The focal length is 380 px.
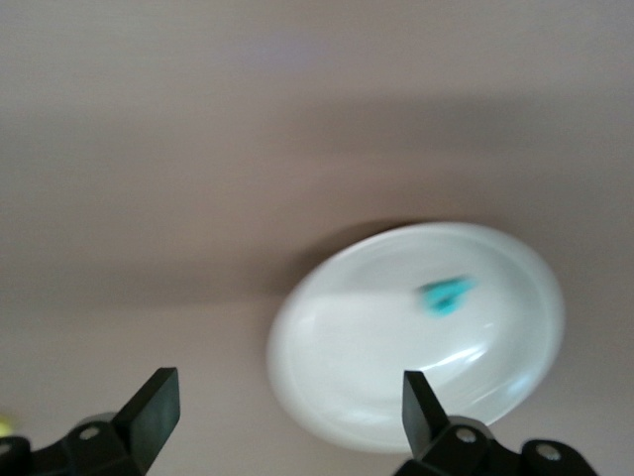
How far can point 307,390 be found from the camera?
0.967 ft

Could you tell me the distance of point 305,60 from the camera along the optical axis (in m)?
0.213

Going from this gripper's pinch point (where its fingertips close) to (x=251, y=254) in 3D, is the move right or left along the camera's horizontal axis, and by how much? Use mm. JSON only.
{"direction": "left", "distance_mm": 36}

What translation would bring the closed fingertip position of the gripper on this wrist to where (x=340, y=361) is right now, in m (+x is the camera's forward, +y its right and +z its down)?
(0.132, 0.027, 0.034)

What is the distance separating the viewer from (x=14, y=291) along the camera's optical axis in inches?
10.50

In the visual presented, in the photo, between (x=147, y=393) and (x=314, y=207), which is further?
(x=314, y=207)

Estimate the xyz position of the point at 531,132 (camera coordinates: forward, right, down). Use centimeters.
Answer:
(23.4, 13.0, -6.6)

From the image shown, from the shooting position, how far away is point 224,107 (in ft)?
0.728

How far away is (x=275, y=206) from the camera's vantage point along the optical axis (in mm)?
248

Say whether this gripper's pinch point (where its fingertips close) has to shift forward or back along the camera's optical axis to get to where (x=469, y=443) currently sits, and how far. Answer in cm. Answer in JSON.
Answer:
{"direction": "back", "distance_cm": 6.4}

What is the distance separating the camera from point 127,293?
270mm

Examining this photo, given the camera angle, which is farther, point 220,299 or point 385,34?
point 220,299

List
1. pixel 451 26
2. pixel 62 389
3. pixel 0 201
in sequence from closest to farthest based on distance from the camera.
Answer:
pixel 451 26, pixel 0 201, pixel 62 389

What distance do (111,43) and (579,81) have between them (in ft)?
0.872

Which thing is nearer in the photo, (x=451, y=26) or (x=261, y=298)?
(x=451, y=26)

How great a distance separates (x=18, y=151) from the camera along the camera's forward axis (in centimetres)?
22.8

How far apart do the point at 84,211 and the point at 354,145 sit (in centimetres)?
17.7

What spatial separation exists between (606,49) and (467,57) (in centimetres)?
8.0

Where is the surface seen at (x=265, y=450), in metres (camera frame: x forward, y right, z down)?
(0.342, -0.048, 0.190)

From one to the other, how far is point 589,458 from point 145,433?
16.42 inches

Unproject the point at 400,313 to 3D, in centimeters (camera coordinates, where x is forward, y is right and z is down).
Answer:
(28.0, 5.9, 5.4)

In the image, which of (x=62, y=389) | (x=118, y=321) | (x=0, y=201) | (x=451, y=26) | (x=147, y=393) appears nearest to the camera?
(x=147, y=393)

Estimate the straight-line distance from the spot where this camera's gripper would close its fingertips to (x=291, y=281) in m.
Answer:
0.111

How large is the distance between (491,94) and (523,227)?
9.3 cm

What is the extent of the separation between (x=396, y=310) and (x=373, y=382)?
0.229 ft

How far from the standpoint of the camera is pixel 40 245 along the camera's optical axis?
0.253m

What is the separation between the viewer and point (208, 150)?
0.760 feet
